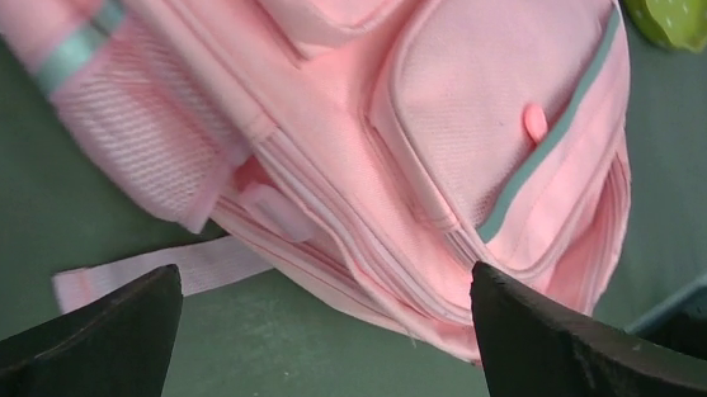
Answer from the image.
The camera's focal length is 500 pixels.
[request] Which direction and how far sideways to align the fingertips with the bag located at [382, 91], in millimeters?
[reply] 24 right
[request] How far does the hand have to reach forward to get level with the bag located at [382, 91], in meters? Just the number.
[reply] 0.079
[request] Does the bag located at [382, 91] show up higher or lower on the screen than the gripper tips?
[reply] higher
